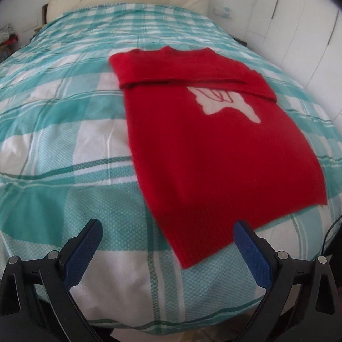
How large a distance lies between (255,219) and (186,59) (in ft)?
1.368

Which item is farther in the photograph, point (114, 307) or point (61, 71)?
point (61, 71)

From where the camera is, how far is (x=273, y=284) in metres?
0.045

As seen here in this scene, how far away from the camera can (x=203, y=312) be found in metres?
0.099

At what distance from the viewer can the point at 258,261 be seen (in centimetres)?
6.7

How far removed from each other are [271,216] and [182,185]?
10.9cm

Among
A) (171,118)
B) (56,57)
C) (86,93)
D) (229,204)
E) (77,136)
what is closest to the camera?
(229,204)

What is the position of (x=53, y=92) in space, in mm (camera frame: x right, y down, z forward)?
(-232, -160, 235)

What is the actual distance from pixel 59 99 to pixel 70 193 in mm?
203

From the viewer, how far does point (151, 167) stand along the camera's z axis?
0.162 m

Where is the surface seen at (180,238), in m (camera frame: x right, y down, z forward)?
(0.009, 0.056, 0.127)

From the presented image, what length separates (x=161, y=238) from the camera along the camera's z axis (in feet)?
0.418

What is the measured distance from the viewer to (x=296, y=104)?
37.8 cm

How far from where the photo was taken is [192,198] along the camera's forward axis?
0.147 m

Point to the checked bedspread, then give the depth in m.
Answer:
(50, 137), 0.174 m

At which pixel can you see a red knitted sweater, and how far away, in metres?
(211,147), 0.189 metres

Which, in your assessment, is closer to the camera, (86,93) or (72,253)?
(72,253)

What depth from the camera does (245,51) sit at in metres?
0.618

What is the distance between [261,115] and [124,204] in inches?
11.06
